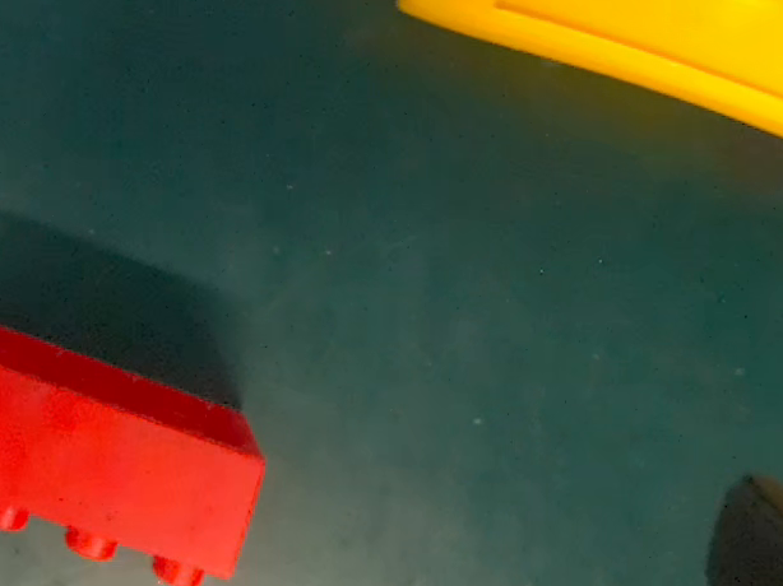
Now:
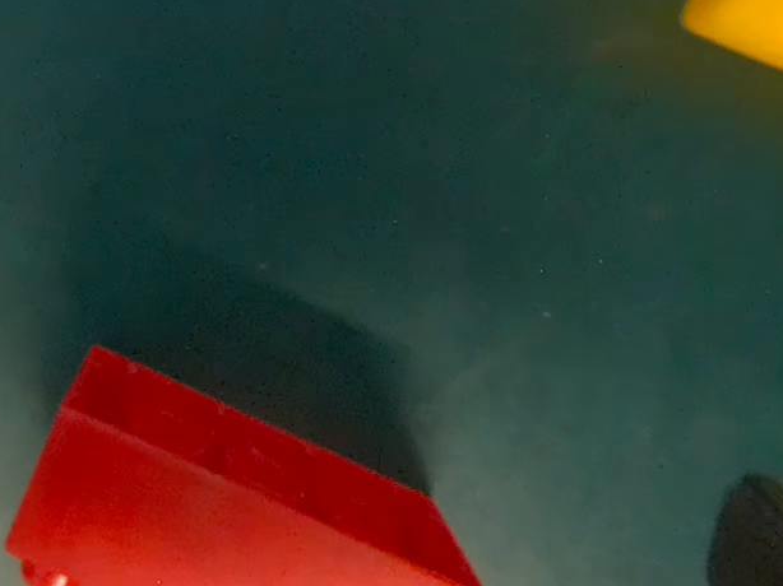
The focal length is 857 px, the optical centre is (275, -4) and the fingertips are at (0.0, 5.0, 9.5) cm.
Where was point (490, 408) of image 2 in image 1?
[285, 334]
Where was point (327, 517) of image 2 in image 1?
[129, 407]
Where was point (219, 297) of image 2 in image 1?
[55, 261]
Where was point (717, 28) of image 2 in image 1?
[421, 8]
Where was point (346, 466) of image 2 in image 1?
[164, 389]
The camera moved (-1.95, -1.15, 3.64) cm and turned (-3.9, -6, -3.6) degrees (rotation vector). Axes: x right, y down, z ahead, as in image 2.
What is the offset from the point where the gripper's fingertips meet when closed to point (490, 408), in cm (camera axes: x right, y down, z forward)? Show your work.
Match in image 1: (285, 334)
Lens distortion: small
Without the rotation = (285, 334) rotated by (3.9, 6, 3.6) degrees = (355, 273)
Parallax in x = 355 - 490 = -135 px
Pixels from centre = 355 - 275 = 80 px
Depth = (focal length * move right - pixels from centre * move ahead) / parallax = (857 * (-1.95) - 80 * 3.64) / (-135) = (-1671.15 - 291.2) / (-135) = -1962.35 / (-135) = 14.5 cm
Right of the camera ~ 3.6 cm
Down from the camera ~ 6.5 cm
Offset = (right, down, depth) - fingertips = (3.6, 6.5, 14.5) - (0.0, 5.0, 9.5) = (3.6, 1.5, 5.0) cm
Is that point where the fingertips would close? no
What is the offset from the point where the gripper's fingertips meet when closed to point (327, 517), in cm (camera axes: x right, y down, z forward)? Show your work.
Match in image 1: (129, 407)
Lens distortion: small
Without the rotation = (129, 407) rotated by (3.9, 6, 3.6) degrees = (200, 326)
Parallax in y = 326 - 517 = -191 px
Pixels from centre = 326 - (-4) = 330 px
Depth = (focal length * move down - pixels from centre * move ahead) / parallax = (857 * (-1.15) - 330 * 3.64) / (-191) = (-985.55 - 1201.2) / (-191) = -2186.75 / (-191) = 11.4 cm
Right of the camera ~ 0.7 cm
Down from the camera ~ 6.4 cm
Offset = (right, down, depth) - fingertips = (0.7, 6.4, 11.4) - (0.0, 5.0, 9.5) = (0.7, 1.4, 1.9) cm
Is that point where the fingertips would close? no
